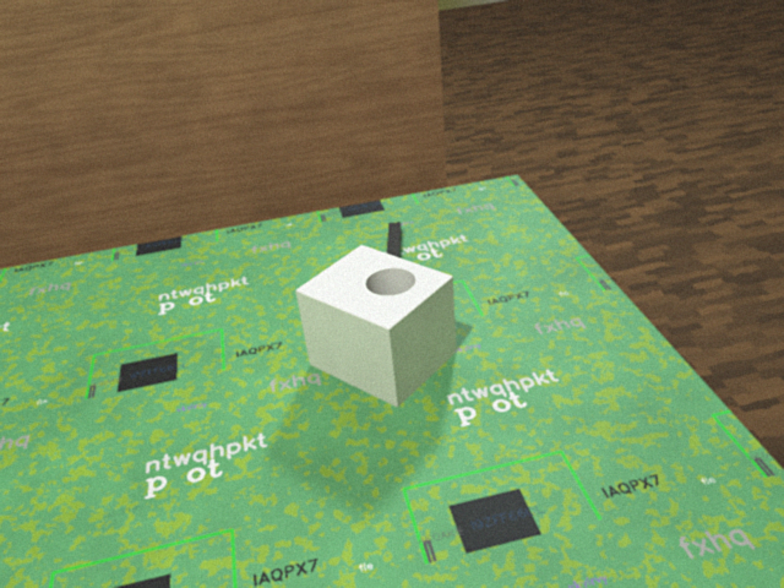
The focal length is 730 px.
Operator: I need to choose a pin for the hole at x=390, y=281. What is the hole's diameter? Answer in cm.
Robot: 3
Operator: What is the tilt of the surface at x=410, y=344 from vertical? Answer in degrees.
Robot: 0
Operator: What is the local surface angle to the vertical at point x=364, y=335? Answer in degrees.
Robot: 0
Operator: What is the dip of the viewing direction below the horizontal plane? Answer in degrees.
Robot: 34
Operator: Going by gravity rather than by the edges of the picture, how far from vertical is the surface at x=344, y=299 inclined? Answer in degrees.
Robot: 90
